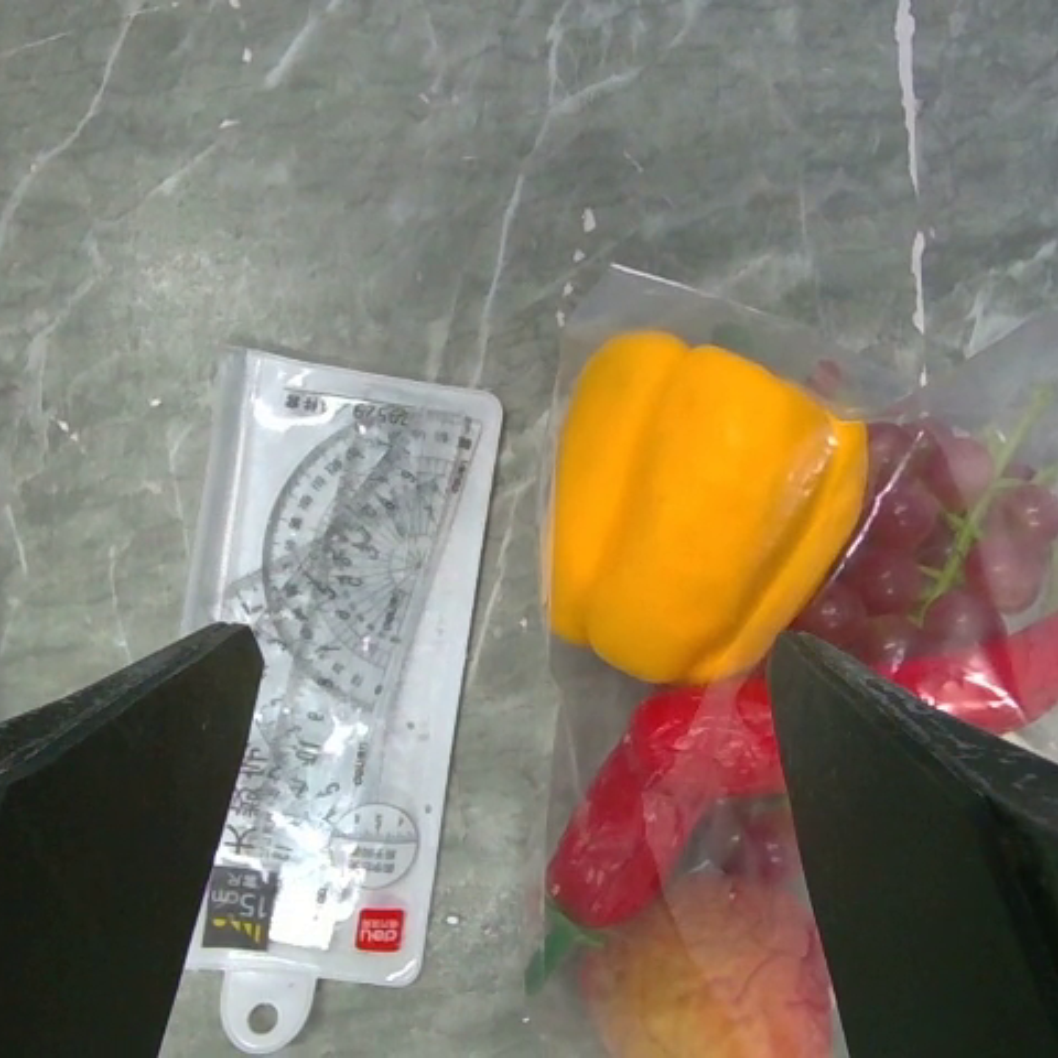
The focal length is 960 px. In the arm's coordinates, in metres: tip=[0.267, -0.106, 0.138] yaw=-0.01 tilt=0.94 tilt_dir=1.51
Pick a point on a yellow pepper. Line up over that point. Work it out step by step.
Yellow pepper: at (710, 483)
Spot straight below the gripper: (496, 616)
Offset right in the image ≈ 0.045 m
Offset up in the image ≈ 0.032 m
Image right, in the arm's axes = (cos(yaw), sin(yaw)) = (cos(-0.01), sin(-0.01)) = (1.000, -0.010)
Image up, in the arm's axes = (-sin(yaw), cos(yaw)) = (0.010, 1.000)
Move = offset right × image right + offset up × image up = 0.045 × (1.000, -0.010) + 0.032 × (0.010, 1.000) = (0.045, 0.032) m
Goal = tip + move = (0.267, -0.106) + (0.045, 0.032) = (0.312, -0.074) m
Length of the move = √(0.045² + 0.032²) = 0.055 m
Lined up before the move (within 0.02 m)? 0.055 ≥ 0.02, so no
